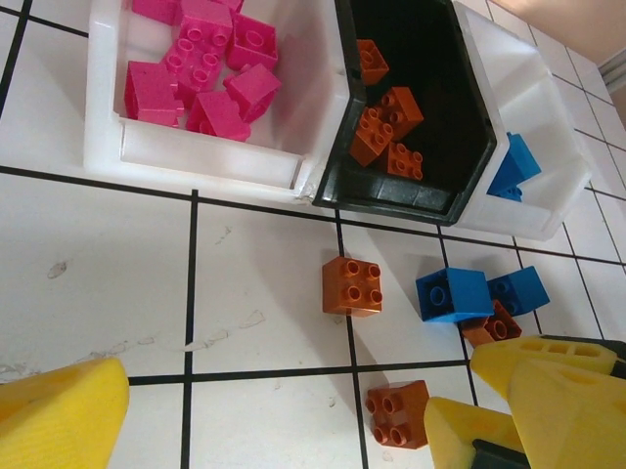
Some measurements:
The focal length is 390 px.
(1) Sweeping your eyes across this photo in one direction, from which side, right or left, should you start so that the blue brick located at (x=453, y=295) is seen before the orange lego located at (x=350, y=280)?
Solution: right
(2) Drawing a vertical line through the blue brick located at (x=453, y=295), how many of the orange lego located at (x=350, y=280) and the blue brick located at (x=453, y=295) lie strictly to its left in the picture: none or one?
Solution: one
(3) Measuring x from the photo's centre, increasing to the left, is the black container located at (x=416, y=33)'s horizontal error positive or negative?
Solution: negative
